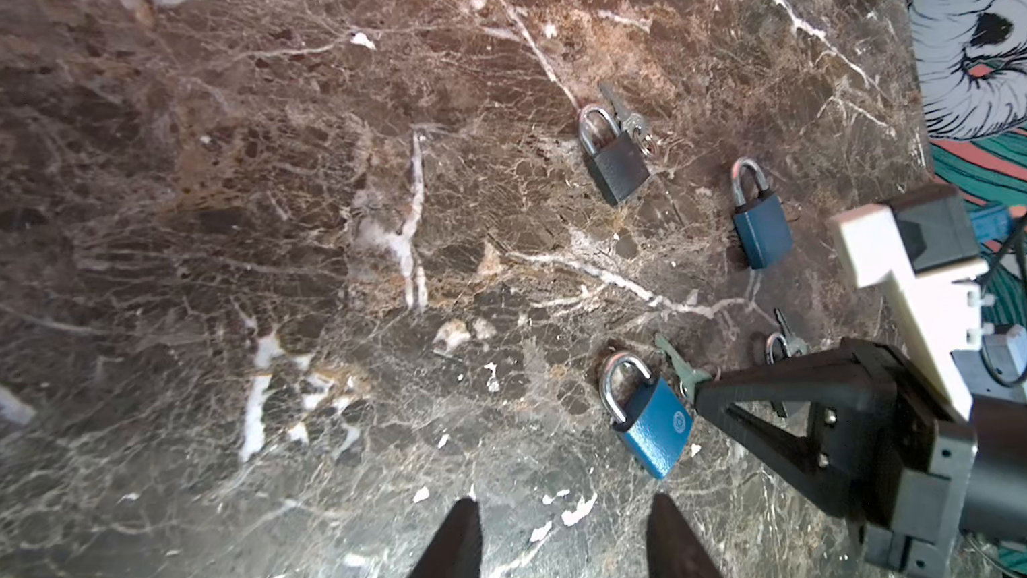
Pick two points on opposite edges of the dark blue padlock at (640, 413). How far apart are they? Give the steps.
Physical span: about 3.6 cm
Edges: (618, 432), (671, 389)
Span in pixels = sqrt((671 - 618)^2 + (432 - 389)^2) = 68 px
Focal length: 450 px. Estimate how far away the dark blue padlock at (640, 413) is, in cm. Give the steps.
Depth = focal length * physical span / span in pixels = 450 * 3.6 / 68 = 23.8 cm
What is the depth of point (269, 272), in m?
0.163
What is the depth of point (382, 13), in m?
0.197
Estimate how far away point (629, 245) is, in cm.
25.9
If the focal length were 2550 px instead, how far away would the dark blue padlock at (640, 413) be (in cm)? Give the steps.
Depth = focal length * physical span / span in pixels = 2550 * 3.6 / 68 = 135.0 cm
